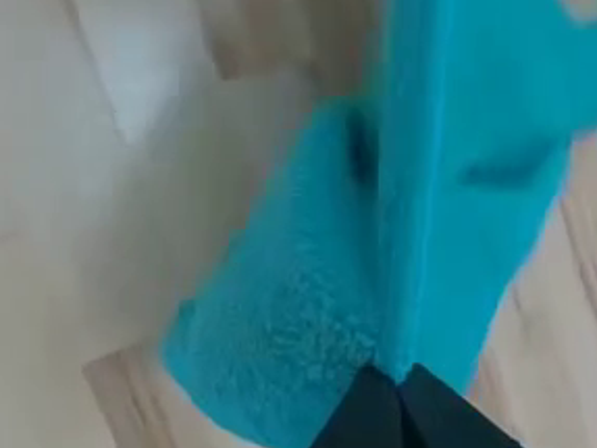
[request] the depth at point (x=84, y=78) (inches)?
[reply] roughly 9.7 inches
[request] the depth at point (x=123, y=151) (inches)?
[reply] roughly 9.8 inches
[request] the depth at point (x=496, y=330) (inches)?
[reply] roughly 12.6 inches
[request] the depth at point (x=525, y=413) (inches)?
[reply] roughly 12.8 inches
